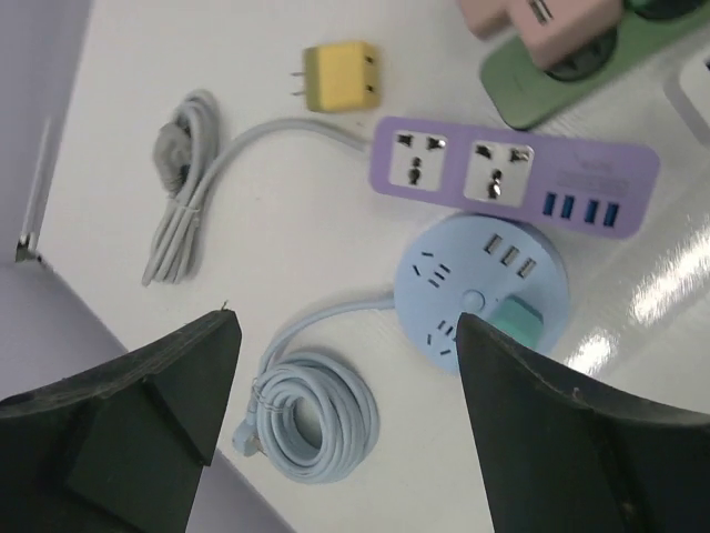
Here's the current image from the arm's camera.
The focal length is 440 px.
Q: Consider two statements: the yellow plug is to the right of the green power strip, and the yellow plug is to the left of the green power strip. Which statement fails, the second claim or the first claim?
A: The first claim.
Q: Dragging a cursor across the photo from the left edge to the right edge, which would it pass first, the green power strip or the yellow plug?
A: The yellow plug.
